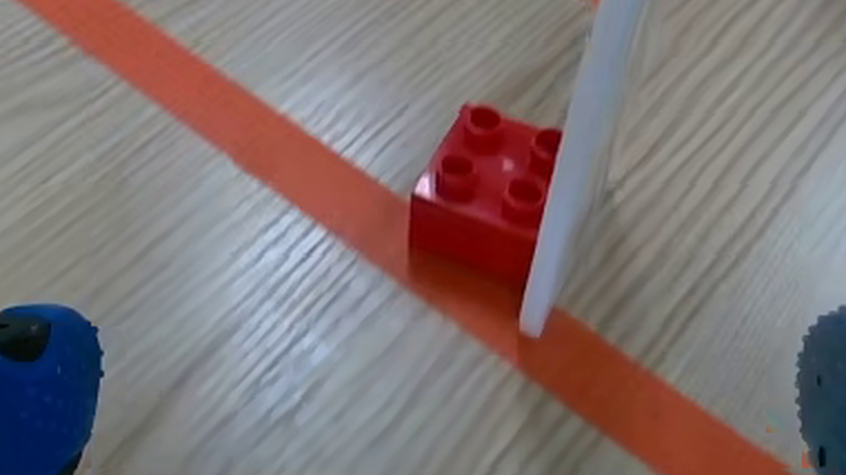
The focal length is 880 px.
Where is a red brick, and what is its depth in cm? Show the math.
Pixel: (491, 191)
Endpoints: (460, 263), (510, 118)
Apparent span = sqrt((510 - 460)^2 + (263 - 118)^2) = 153 px
Actual span ≈ 3.6 cm
Depth = focal length * actual span / apparent span = 880 * 3.6 / 153 = 20.7 cm
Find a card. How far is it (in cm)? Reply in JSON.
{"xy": [633, 5], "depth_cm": 13.1}
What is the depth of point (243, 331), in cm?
19.5
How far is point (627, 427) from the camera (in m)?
0.188
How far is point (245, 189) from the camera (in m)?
0.215
